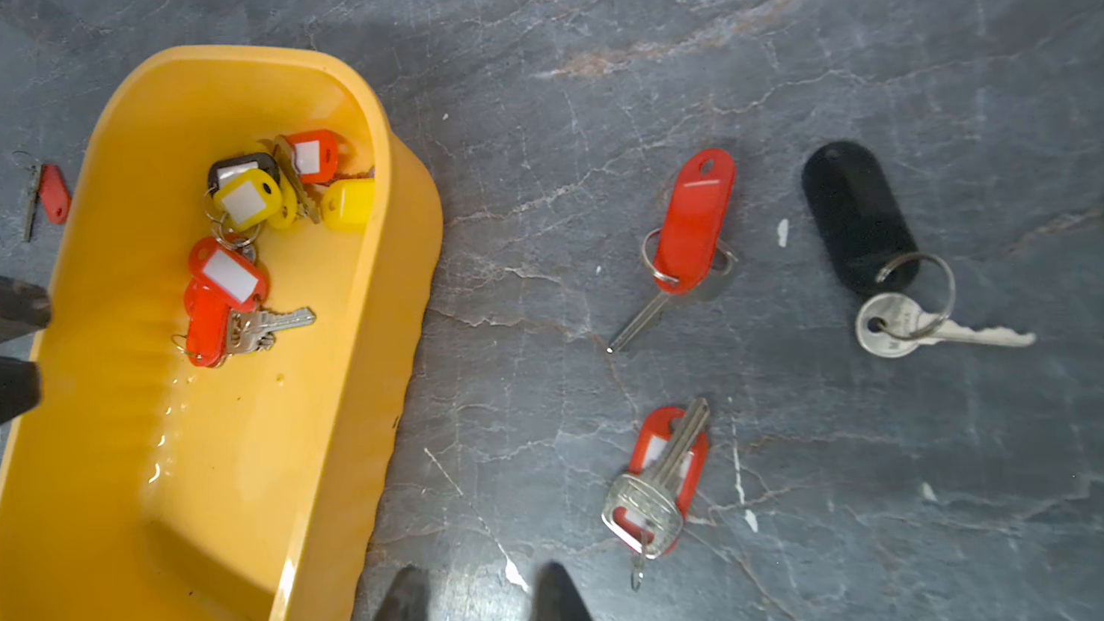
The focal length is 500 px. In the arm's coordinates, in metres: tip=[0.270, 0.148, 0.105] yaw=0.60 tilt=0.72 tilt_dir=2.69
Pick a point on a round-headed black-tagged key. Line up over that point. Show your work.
Round-headed black-tagged key: pixel (862, 225)
Going straight down, the gripper lands at: (590, 478)
Error right in the picture ≈ 0.087 m
Error up in the picture ≈ 0.078 m
Picture right, in the arm's axes = (cos(yaw), sin(yaw)) = (cos(0.60), sin(0.60)) = (0.825, 0.565)
Picture up, in the arm's axes = (-sin(yaw), cos(yaw)) = (-0.565, 0.825)
Move = error right × picture right + error up × picture up = 0.087 × (0.825, 0.565) + 0.078 × (-0.565, 0.825) = (0.028, 0.114) m
Target = tip + move = (0.270, 0.148) + (0.028, 0.114) = (0.298, 0.262) m
Length of the move = √(0.028² + 0.114²) = 0.117 m
Lined up before the move (within 0.02 m)? 0.117 ≥ 0.02, so no
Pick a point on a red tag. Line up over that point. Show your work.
Red tag: pixel (692, 228)
Going straight down, the gripper lands at: (590, 478)
Error right in the picture ≈ 0.039 m
Error up in the picture ≈ 0.080 m
Picture right, in the arm's axes = (cos(yaw), sin(yaw)) = (cos(0.60), sin(0.60)) = (0.825, 0.565)
Picture up, in the arm's axes = (-sin(yaw), cos(yaw)) = (-0.565, 0.825)
Move = error right × picture right + error up × picture up = 0.039 × (0.825, 0.565) + 0.080 × (-0.565, 0.825) = (-0.013, 0.088) m
Target = tip + move = (0.270, 0.148) + (-0.013, 0.088) = (0.257, 0.236) m
Length of the move = √((-0.013)² + 0.088²) = 0.089 m
Lined up before the move (within 0.02 m)? 0.089 ≥ 0.02, so no
